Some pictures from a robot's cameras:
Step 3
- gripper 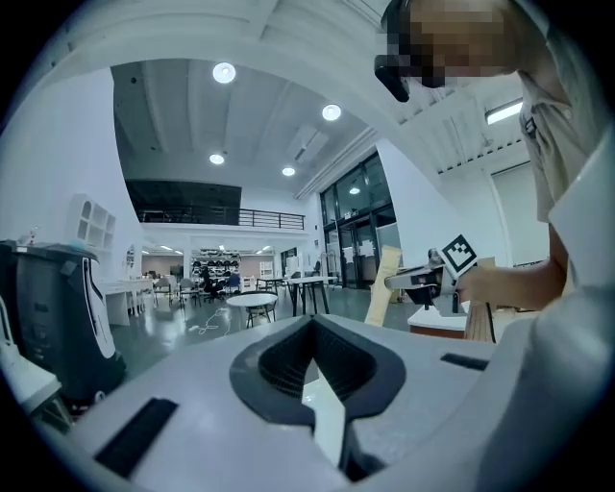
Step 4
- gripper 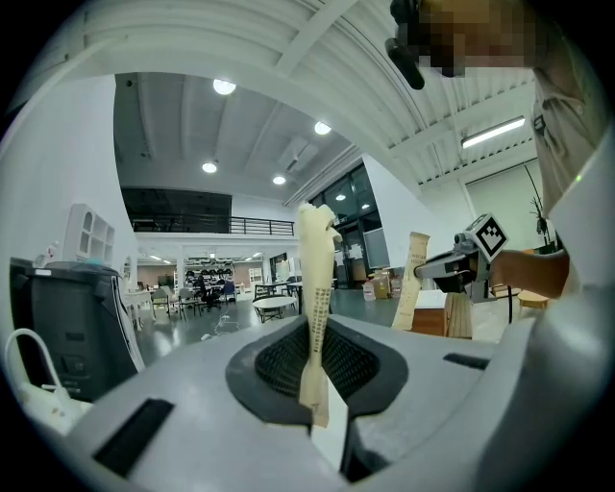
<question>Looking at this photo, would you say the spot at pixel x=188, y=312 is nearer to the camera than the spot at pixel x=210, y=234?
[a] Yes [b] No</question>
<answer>[a] Yes</answer>
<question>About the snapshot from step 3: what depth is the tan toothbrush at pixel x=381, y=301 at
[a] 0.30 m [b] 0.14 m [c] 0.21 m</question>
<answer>[a] 0.30 m</answer>
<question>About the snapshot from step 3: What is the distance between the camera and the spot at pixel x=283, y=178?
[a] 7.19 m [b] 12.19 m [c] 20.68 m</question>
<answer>[a] 7.19 m</answer>
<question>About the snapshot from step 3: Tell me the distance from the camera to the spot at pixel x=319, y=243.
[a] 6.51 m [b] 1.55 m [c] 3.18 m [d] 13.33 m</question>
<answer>[a] 6.51 m</answer>
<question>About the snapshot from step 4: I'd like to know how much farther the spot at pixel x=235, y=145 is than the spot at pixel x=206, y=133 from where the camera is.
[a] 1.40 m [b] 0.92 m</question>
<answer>[b] 0.92 m</answer>
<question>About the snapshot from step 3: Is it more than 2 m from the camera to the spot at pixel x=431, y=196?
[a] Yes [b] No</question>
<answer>[a] Yes</answer>
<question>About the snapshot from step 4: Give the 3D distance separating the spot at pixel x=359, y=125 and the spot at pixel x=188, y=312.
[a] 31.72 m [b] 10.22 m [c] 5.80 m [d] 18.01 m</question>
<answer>[c] 5.80 m</answer>
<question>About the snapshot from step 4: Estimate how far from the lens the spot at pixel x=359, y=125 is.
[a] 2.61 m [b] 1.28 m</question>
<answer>[b] 1.28 m</answer>
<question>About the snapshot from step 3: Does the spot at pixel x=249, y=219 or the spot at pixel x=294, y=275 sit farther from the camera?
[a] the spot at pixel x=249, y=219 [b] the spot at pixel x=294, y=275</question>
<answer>[a] the spot at pixel x=249, y=219</answer>
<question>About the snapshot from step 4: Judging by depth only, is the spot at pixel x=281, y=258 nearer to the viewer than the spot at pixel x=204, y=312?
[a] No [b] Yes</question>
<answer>[a] No</answer>
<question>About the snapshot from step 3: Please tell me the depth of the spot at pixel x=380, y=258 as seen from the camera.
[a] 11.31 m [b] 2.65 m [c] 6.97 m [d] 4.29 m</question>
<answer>[d] 4.29 m</answer>
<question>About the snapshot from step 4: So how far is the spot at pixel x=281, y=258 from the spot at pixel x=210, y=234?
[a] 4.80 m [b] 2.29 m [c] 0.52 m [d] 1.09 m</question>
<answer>[a] 4.80 m</answer>
